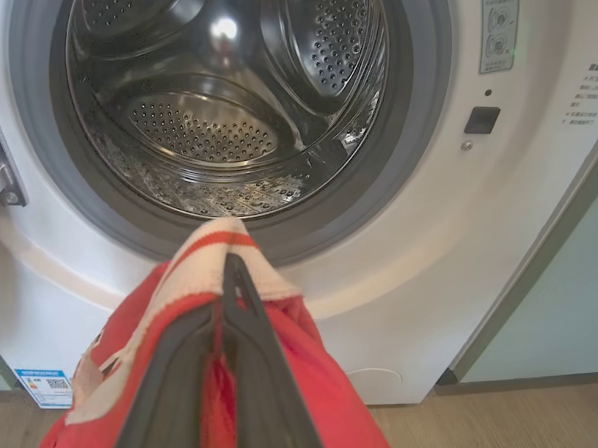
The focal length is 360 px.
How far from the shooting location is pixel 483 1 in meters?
0.263

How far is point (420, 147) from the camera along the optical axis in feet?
1.077

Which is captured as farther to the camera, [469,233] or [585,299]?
[585,299]

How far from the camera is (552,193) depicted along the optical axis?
0.362 meters

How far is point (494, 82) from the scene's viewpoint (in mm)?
302

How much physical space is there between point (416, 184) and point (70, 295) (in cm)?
37.0

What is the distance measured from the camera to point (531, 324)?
1.690 ft

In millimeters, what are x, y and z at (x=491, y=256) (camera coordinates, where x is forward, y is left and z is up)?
(407, -192, -34)

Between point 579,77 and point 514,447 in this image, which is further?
point 514,447

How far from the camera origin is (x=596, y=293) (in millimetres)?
493

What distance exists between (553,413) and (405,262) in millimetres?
504

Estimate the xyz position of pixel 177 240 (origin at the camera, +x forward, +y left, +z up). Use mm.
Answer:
(363, 127, -17)

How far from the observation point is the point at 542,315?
19.88 inches

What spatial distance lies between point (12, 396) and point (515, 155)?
79.2cm

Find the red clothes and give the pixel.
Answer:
[350,436]

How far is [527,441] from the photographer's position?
632 mm

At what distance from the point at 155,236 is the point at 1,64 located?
0.633 feet

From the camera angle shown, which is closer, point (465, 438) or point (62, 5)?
point (62, 5)
